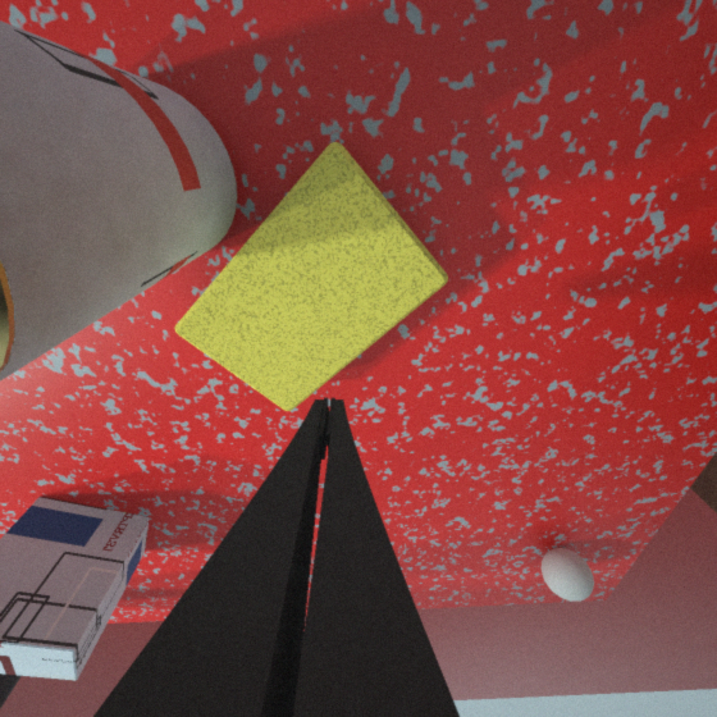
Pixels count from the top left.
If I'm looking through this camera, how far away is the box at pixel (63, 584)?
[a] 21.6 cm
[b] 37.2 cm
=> a
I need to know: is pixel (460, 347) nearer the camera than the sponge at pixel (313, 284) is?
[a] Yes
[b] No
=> b
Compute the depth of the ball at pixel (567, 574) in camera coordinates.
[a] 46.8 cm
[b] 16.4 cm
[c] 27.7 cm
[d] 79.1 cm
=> c
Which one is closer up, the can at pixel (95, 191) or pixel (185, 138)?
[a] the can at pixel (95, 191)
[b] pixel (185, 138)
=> a
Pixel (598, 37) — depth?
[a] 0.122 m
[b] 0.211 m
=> a
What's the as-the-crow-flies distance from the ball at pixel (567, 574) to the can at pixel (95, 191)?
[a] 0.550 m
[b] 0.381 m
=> b
